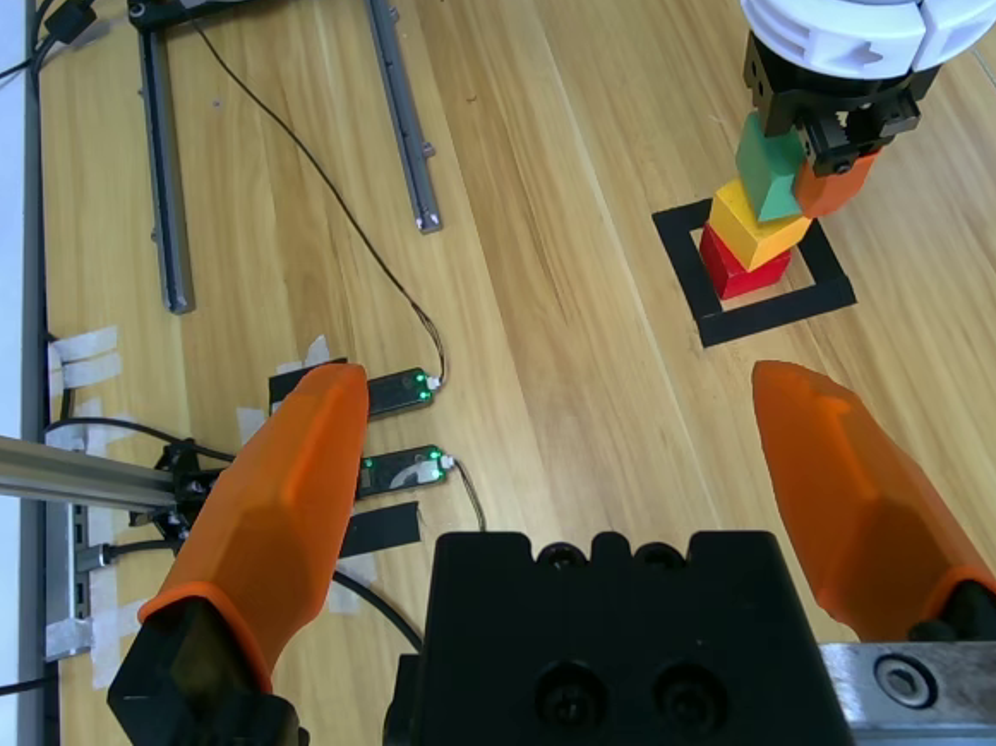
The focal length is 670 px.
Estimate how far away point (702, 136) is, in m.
0.477
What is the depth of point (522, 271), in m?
0.460
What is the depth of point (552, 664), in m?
0.068
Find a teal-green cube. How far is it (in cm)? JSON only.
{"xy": [768, 162], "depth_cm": 31.6}
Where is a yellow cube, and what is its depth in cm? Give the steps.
Position in the image: (753, 240)
Edges: (714, 207), (788, 250)
Apparent span = sqrt((788 - 714)^2 + (250 - 207)^2) = 86 px
Physical span: about 5.0 cm
Depth = focal length * physical span / apparent span = 670 * 5.0 / 86 = 39.0 cm
